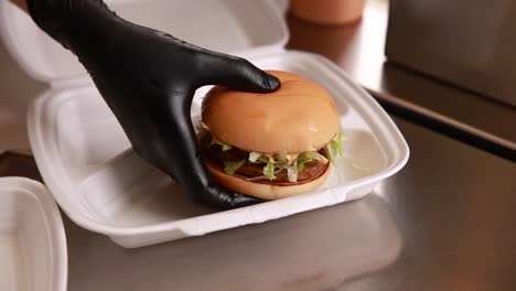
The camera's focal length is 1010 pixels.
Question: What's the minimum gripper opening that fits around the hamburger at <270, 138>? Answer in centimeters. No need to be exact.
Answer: 10 centimeters

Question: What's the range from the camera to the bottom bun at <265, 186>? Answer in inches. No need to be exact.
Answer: 28 inches

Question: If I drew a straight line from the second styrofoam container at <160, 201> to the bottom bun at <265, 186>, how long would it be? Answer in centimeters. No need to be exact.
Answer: 10 centimeters

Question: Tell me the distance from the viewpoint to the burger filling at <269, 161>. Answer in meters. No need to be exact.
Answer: 0.72 meters

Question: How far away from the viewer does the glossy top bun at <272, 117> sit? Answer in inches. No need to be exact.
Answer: 28 inches

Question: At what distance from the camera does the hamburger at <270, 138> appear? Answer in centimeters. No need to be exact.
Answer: 71 centimeters

